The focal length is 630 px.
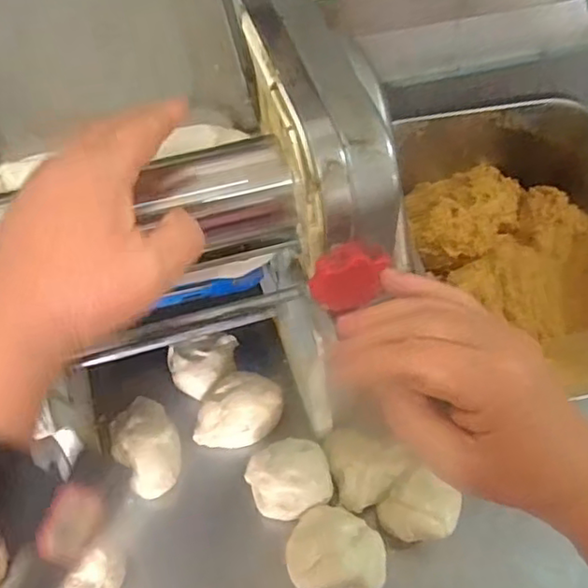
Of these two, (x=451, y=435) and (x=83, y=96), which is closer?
(x=451, y=435)

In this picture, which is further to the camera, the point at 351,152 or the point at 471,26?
the point at 471,26

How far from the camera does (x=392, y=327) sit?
288mm

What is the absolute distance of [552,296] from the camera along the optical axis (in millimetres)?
651

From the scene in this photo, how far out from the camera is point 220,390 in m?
0.614

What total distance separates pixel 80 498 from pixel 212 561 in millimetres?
343

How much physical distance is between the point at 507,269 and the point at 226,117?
0.351 metres

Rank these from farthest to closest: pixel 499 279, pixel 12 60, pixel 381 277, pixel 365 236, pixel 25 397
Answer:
1. pixel 499 279
2. pixel 12 60
3. pixel 365 236
4. pixel 381 277
5. pixel 25 397

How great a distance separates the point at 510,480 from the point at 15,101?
1.195 feet

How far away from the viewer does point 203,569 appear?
56.2 cm

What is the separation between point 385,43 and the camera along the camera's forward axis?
3.198 ft

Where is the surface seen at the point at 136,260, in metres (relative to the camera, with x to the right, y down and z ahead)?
(-0.064, -0.013, 0.258)

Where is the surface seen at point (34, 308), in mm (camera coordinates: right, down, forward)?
(-99, 6, 243)

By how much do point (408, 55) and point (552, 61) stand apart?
9.05 inches

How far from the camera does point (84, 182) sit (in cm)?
26.5

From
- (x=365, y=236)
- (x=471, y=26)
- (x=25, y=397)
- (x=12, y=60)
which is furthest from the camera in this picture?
(x=471, y=26)

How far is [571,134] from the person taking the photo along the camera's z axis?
693 mm

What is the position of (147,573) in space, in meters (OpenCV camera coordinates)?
(-0.132, 0.252, 0.553)

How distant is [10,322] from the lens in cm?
24.0

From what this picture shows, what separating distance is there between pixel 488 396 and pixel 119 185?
177mm

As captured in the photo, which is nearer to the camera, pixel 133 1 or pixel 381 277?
pixel 381 277

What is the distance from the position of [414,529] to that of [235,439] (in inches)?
7.34

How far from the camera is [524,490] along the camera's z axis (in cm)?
26.8
